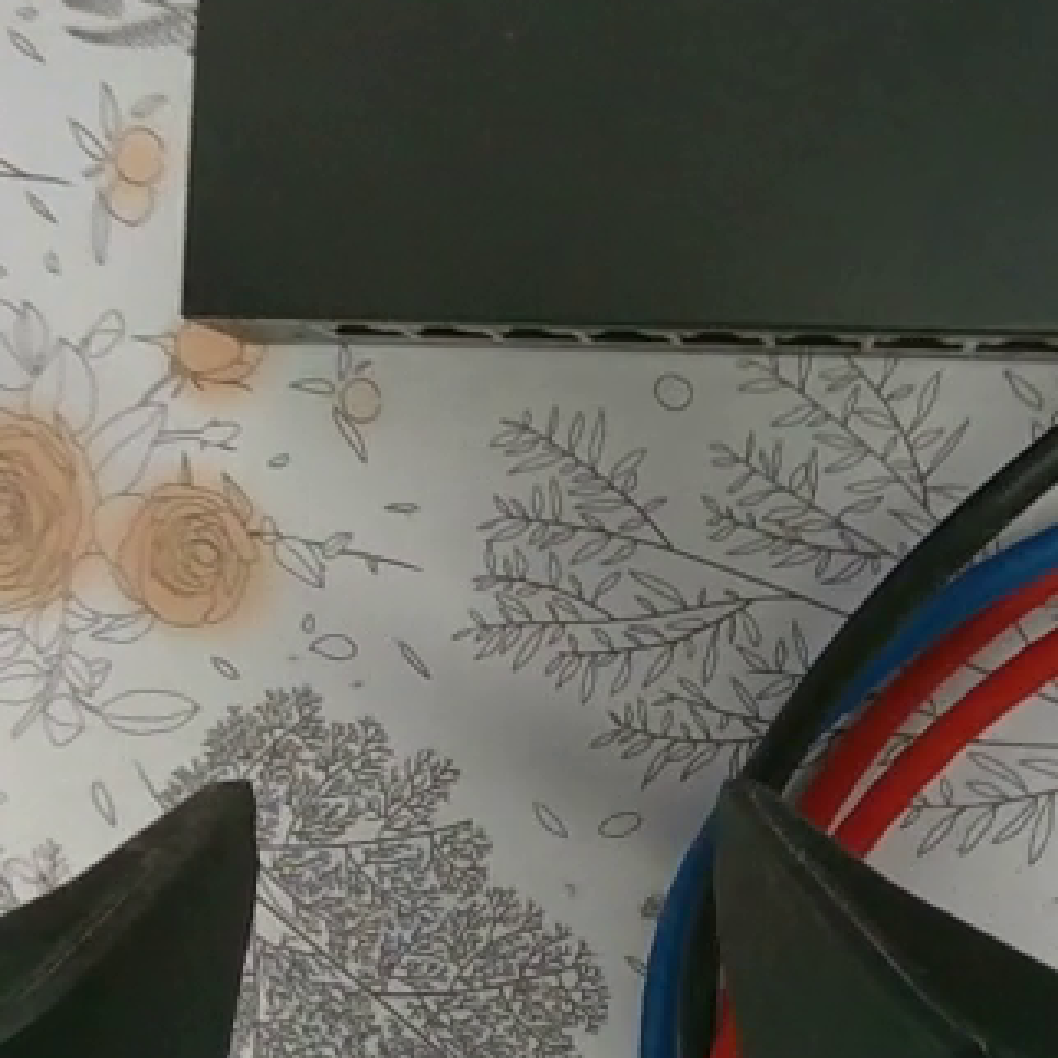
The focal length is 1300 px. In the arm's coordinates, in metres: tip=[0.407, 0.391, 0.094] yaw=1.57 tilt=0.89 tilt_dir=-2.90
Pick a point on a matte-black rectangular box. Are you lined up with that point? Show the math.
Matte-black rectangular box: at (629, 93)
Where the gripper would land, going straight down: (611, 754)
Gap right in the image ≈ 0.008 m
Gap up in the image ≈ 0.099 m
Image right, in the arm's axes = (cos(yaw), sin(yaw)) = (cos(1.57), sin(1.57)) = (0.001, 1.000)
Image up, in the arm's axes = (-sin(yaw), cos(yaw)) = (-1.000, 0.001)
Move = gap right · image right + gap up · image up = 0.008 · (0.001, 1.000) + 0.099 · (-1.000, 0.001) = (-0.099, 0.008) m
New position = tip + move = (0.407, 0.391) + (-0.099, 0.008) = (0.308, 0.399) m
Distance to move = √((-0.099)² + 0.008²) = 0.099 m
Lined up (within 0.02 m)? 0.099 ≥ 0.02, so no
